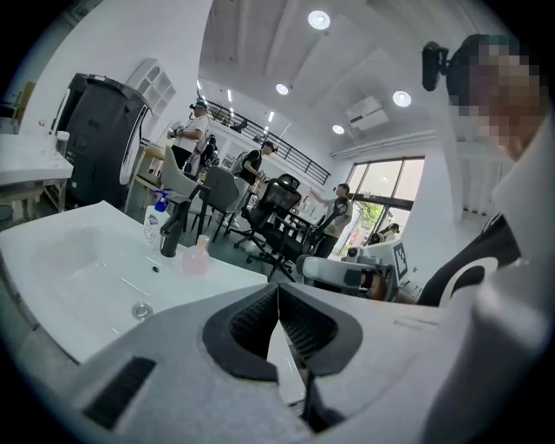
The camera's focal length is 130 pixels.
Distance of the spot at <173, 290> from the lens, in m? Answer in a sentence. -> The depth of the spot at <173, 290> is 0.25 metres.
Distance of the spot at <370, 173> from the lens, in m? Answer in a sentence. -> The depth of the spot at <370, 173> is 4.51 metres.
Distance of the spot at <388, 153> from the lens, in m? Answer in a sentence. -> The depth of the spot at <388, 153> is 3.64 metres.
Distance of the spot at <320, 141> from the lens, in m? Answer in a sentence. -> The depth of the spot at <320, 141> is 5.82 metres.
